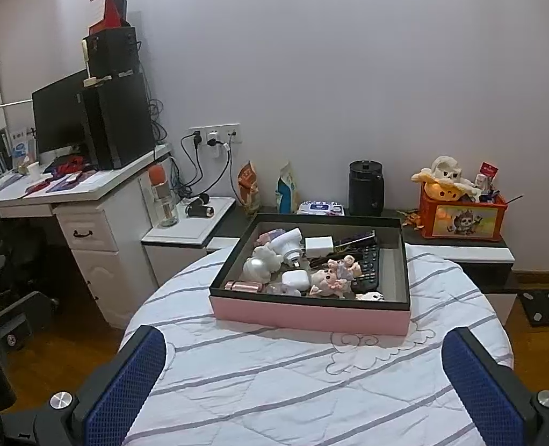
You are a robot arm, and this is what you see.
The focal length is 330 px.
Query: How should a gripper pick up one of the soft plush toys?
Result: Gently, with a light squeeze
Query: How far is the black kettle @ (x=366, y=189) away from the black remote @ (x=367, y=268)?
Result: 772 millimetres.
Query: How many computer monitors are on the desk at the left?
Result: One
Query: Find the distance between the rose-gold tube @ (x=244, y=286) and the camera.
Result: 477 millimetres.
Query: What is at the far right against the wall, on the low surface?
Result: It is an orange box with toys piled on top.
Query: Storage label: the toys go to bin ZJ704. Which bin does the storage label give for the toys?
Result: Bin ZJ704
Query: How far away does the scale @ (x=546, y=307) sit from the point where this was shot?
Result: 1183 millimetres.
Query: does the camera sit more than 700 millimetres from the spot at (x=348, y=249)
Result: No.
